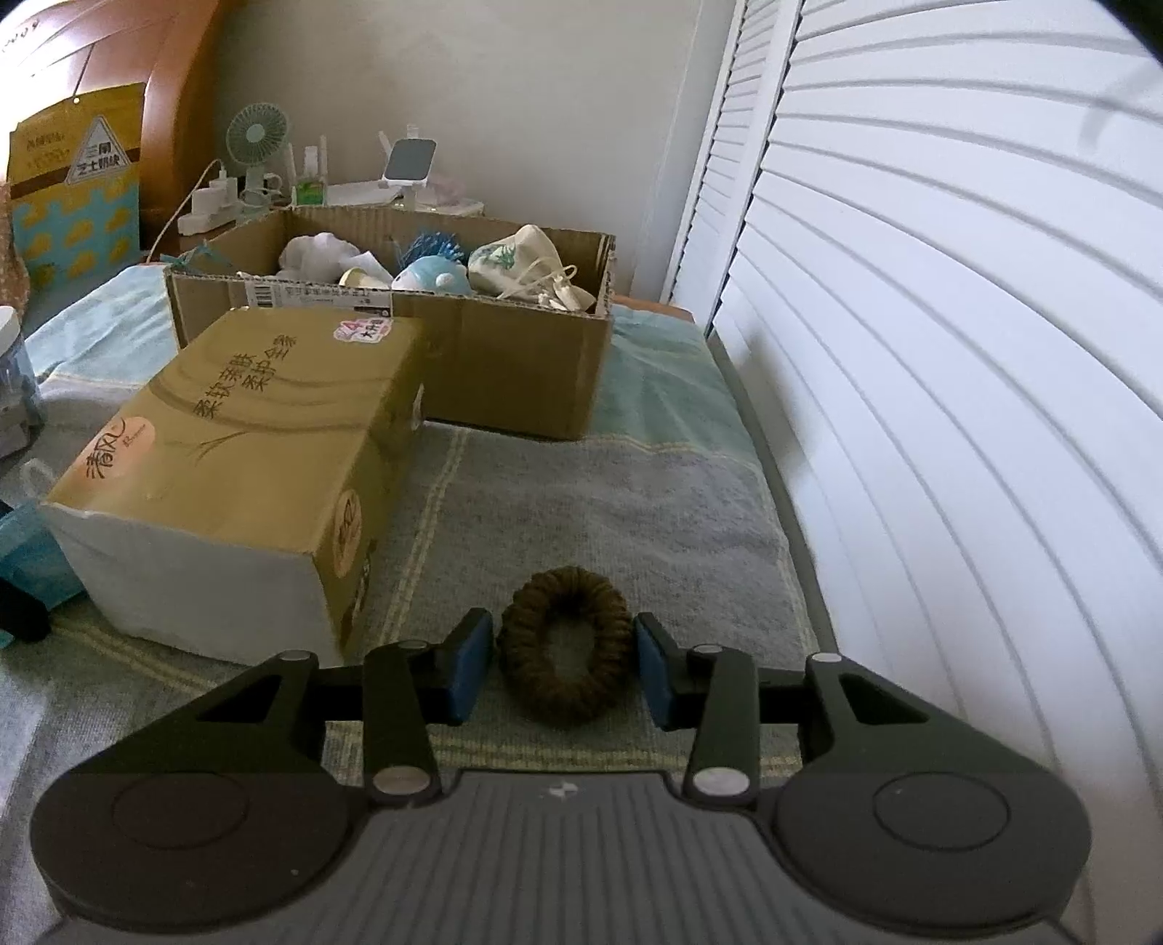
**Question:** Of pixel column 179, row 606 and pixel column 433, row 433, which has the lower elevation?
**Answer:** It's pixel column 433, row 433.

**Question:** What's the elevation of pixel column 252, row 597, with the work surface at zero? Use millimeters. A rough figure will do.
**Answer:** It's 39 millimeters up.

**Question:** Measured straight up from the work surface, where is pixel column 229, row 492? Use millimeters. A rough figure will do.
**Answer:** Its height is 58 millimeters.

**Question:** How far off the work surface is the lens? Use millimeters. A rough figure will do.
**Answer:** It's 146 millimeters up.

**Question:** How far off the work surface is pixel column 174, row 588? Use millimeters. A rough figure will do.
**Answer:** Its height is 36 millimeters.

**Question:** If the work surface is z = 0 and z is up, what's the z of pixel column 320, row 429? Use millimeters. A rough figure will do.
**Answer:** It's 58 millimeters up.

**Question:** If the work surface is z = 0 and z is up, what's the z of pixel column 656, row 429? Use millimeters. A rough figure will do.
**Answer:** It's 0 millimeters up.

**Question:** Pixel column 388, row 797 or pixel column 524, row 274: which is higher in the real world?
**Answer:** It's pixel column 388, row 797.

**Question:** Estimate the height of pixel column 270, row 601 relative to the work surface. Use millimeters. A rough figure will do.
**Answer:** It's 38 millimeters up.

